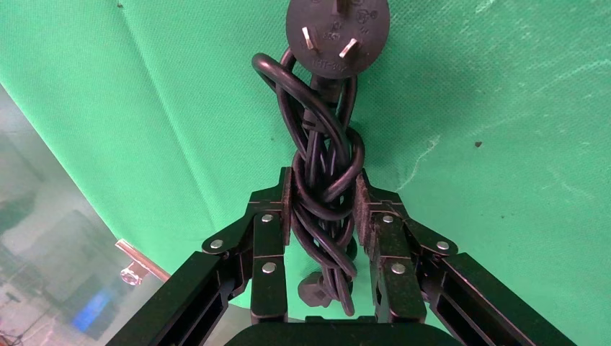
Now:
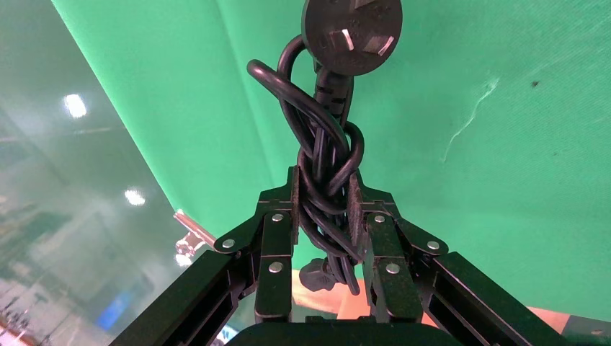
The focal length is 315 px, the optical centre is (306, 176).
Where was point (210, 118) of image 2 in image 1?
[139, 152]
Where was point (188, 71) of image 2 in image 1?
[109, 101]
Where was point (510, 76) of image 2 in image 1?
[451, 133]
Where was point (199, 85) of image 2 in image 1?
[123, 117]
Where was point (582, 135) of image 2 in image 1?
[531, 200]
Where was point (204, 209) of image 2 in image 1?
[146, 240]
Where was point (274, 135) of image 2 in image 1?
[207, 174]
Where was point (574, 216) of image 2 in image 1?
[526, 277]
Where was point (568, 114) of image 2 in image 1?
[515, 177]
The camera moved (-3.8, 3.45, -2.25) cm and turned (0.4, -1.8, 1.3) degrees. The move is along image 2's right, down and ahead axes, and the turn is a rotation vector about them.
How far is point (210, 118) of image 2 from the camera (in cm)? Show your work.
Same point in image 1: (139, 152)
Lens distortion: small
Without the rotation = (139, 152) rotated by (-0.4, 1.8, -1.3) degrees = (151, 158)
Shift in x = 151 - 210 = -59 px
Pixels from centre = 151 - 306 = -155 px
Depth = (focal length * move right - pixels from centre * move ahead) / shift = (315 * (-3.8) - (-155) * (-2.25)) / (-59) = (-1197 - 348.75) / (-59) = -1545.75 / (-59) = 26.2 cm
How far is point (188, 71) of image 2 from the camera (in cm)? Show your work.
Same point in image 1: (109, 101)
Lens distortion: small
Without the rotation = (109, 101) rotated by (-0.4, 1.8, -1.3) degrees = (121, 109)
Shift in x = 121 - 188 = -67 px
Pixels from centre = 121 - 306 = -185 px
Depth = (focal length * move right - pixels from centre * move ahead) / shift = (315 * (-3.8) - (-185) * (-2.25)) / (-67) = (-1197 - 416.25) / (-67) = -1613.25 / (-67) = 24.1 cm
